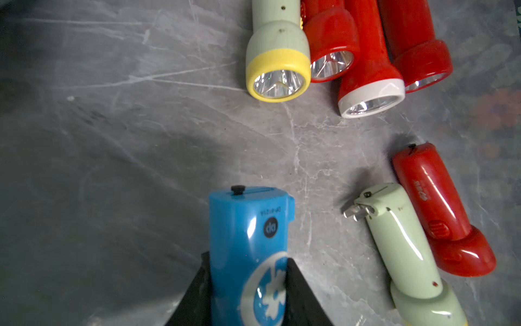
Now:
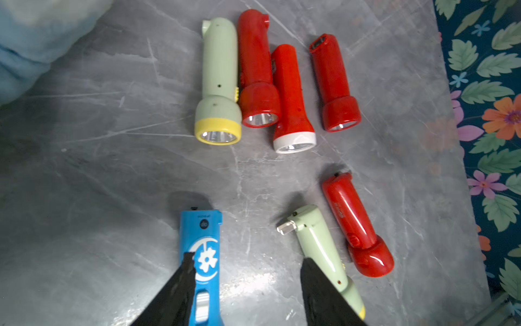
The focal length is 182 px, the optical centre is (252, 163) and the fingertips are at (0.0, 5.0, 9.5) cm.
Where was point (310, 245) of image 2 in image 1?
[391, 234]
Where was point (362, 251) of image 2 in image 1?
[449, 244]
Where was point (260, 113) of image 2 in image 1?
[334, 52]
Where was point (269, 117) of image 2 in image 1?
[338, 63]
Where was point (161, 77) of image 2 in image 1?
[196, 7]
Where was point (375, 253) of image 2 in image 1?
[469, 246]
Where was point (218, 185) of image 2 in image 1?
[271, 155]
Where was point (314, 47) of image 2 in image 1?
out of view
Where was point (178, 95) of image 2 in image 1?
[219, 33]
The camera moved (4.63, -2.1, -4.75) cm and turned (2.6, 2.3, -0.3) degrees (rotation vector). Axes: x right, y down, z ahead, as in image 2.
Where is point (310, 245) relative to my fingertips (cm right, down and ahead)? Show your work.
Match in image 1: (391, 234)
Lens distortion: small
Corrected for the turn = (391, 234) rotated by (-2.6, -2.3, 0.3) degrees = (382, 242)
Shift in x = 382 - 310 = 72 px
Pixels from centre = 382 - 252 = 130 px
Depth = (focal length · move right - pixels from centre · move ahead) / shift = (182 · 4.63 - 130 · (-4.75)) / 72 = (842.66 - (-617.5)) / 72 = 1460.16 / 72 = 20.3 cm
Right of the camera ≈ 6.5 cm
Down from the camera ≈ 8.5 cm
From the fingertips = (right, down, depth) - fingertips = (6.5, 8.5, 20.3) - (0.0, 5.0, 9.5) = (6.5, 3.5, 10.8) cm
Would closing now pinch that exact spot? no
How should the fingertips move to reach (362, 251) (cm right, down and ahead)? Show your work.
Match in image 1: (449, 244)
Lens distortion: small
Corrected for the turn = (449, 244) rotated by (-2.6, -2.3, 0.3) degrees = (437, 251)
Shift in x = 437 - 362 = 75 px
Pixels from centre = 437 - 252 = 185 px
Depth = (focal length · move right - pixels from centre · move ahead) / shift = (182 · 4.63 - 185 · (-4.75)) / 75 = (842.66 - (-878.75)) / 75 = 1721.41 / 75 = 23.0 cm
Right of the camera ≈ 14.0 cm
Down from the camera ≈ 10.3 cm
From the fingertips = (right, down, depth) - fingertips = (14.0, 10.3, 23.0) - (0.0, 5.0, 9.5) = (14.0, 5.3, 13.5) cm
Would closing now pinch that exact spot? no
